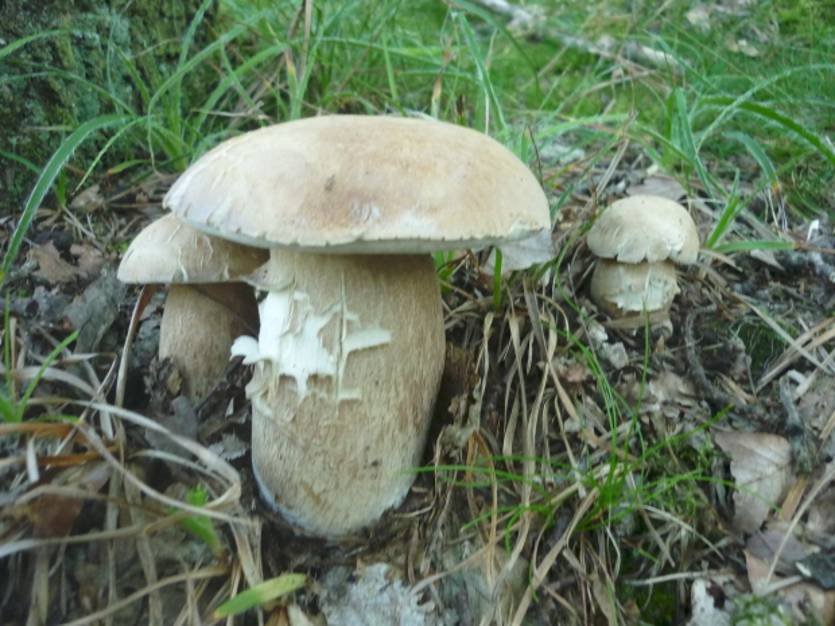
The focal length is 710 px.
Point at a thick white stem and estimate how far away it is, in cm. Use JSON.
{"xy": [344, 383], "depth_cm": 26.4}
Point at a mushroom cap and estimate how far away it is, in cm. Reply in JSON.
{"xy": [361, 189], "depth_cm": 21.9}
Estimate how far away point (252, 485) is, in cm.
29.4
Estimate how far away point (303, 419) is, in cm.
26.9
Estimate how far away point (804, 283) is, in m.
0.38
